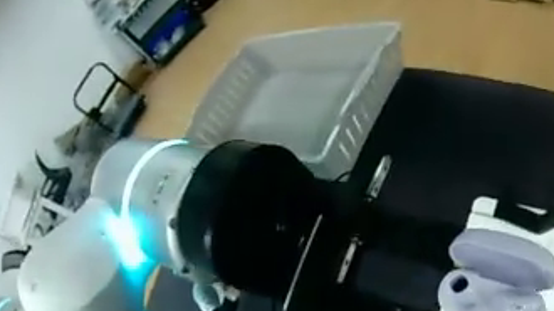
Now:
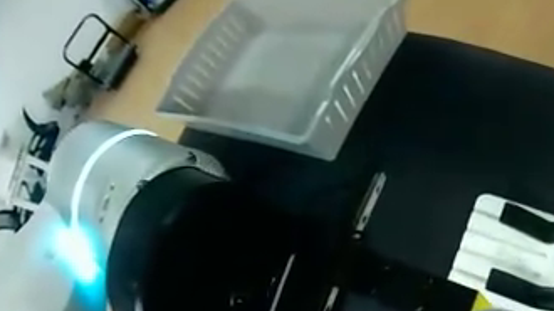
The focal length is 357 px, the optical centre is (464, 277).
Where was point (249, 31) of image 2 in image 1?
[261, 73]
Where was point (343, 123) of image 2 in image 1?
[352, 146]
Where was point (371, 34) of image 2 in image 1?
[372, 70]
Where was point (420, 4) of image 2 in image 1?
[413, 42]
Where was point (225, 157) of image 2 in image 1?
hidden
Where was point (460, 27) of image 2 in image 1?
[454, 64]
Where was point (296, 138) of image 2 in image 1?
[313, 158]
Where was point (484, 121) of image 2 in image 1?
[475, 137]
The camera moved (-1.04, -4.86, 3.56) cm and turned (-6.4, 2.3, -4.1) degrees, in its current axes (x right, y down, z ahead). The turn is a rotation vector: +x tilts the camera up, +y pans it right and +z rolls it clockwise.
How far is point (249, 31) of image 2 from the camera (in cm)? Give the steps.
Same point in image 1: (261, 73)
Lens distortion: too large to triangulate
Estimated depth ≈ 40.2 cm
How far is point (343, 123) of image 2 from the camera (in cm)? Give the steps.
Same point in image 1: (352, 146)
Lens distortion: too large to triangulate
Estimated depth ≈ 34.6 cm
